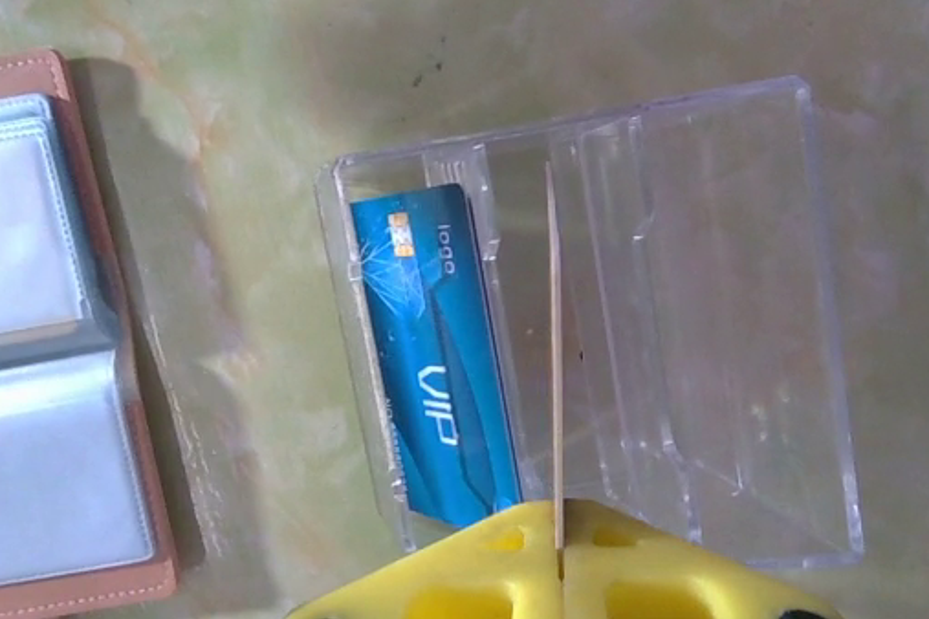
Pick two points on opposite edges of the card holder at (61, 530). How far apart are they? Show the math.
Actual span ~ 15.7 cm
Edges: (65, 65), (65, 614)
Apparent span = 614 - 65 = 549 px
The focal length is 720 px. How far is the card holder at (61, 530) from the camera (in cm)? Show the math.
Depth = focal length * actual span / apparent span = 720 * 15.7 / 549 = 20.6 cm
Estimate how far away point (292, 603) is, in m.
0.22
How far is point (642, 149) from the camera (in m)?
0.20
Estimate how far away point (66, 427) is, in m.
0.20
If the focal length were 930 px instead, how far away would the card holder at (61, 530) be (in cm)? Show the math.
Depth = focal length * actual span / apparent span = 930 * 15.7 / 549 = 26.6 cm
